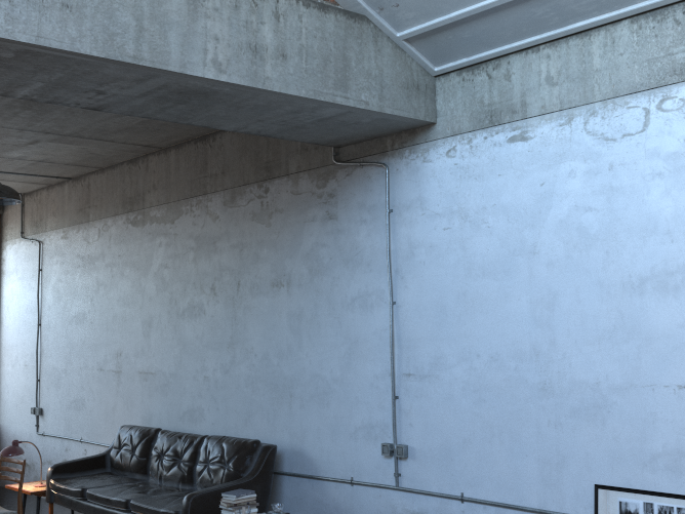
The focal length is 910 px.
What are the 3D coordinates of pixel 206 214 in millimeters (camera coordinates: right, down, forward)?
(-1325, -412, 8861)

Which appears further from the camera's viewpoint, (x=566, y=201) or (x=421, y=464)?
(x=421, y=464)

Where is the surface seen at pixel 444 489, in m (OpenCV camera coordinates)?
(0.71, 1.62, 6.43)

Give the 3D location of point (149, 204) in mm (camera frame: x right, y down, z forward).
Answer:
(-2068, -562, 9720)

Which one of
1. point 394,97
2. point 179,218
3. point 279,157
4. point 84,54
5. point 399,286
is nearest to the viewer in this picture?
point 84,54

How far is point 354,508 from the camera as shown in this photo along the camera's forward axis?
712 cm

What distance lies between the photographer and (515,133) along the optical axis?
606 cm

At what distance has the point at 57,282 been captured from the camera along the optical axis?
37.2ft

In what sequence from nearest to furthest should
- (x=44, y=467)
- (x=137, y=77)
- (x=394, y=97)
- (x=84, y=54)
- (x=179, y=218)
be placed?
(x=84, y=54) < (x=137, y=77) < (x=394, y=97) < (x=179, y=218) < (x=44, y=467)

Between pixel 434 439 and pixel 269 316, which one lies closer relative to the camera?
pixel 434 439

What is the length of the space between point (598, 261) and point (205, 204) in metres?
4.45

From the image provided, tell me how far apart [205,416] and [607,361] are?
443 centimetres

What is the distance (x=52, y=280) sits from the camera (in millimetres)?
11456

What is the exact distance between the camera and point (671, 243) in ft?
17.1

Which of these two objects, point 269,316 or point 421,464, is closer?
point 421,464

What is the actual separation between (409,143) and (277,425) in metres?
2.75

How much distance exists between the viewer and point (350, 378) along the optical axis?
7.21 metres

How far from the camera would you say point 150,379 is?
9539 millimetres

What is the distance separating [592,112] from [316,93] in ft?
5.73

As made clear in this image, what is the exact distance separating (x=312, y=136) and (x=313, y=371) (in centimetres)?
196

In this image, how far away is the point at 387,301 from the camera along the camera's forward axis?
6.93 meters

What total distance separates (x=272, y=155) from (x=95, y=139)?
2.07 metres

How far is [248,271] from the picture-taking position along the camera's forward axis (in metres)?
8.30
